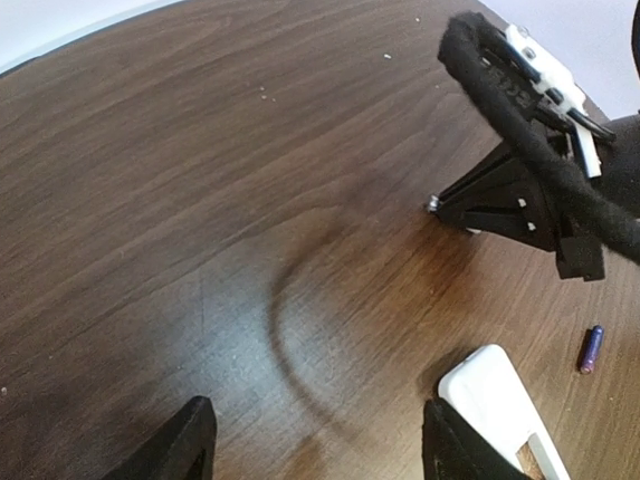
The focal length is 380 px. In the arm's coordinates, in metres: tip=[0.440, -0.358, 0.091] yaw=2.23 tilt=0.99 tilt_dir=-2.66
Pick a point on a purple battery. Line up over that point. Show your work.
Purple battery: at (596, 334)
Going straight down, the gripper lands at: (274, 420)
Error right in the image: about 0.246 m
Error up in the image: about 0.042 m
Image right, in the arm's axes = (cos(yaw), sin(yaw)) = (cos(2.23), sin(2.23)) = (-0.612, 0.790)
Image up, in the arm's axes = (-sin(yaw), cos(yaw)) = (-0.790, -0.612)
Move = error right * image right + error up * image up = 0.246 * (-0.612, 0.790) + 0.042 * (-0.790, -0.612) = (-0.184, 0.169) m
New position = tip + move = (0.440, -0.358) + (-0.184, 0.169) = (0.256, -0.189) m
Length of the move = sqrt((-0.184)^2 + 0.169^2) = 0.250 m
Lined up before moving (within 0.02 m)? 0.250 >= 0.02, so no
